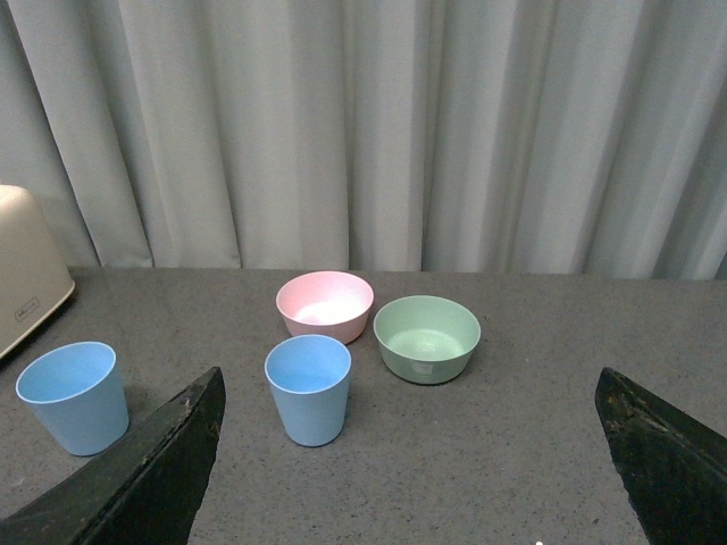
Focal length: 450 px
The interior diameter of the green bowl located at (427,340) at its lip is 11.3 cm.
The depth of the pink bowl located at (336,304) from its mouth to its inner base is 4.4 cm.
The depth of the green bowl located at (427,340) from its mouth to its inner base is 4.4 cm.
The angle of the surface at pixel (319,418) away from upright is 9 deg.
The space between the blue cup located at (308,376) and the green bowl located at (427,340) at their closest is 5.7 cm.
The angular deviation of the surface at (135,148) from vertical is 1 deg.
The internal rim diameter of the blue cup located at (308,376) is 7.2 cm.
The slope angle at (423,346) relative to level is 9 deg.
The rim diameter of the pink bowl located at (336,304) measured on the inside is 11.4 cm.
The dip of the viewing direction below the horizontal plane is 29 deg.
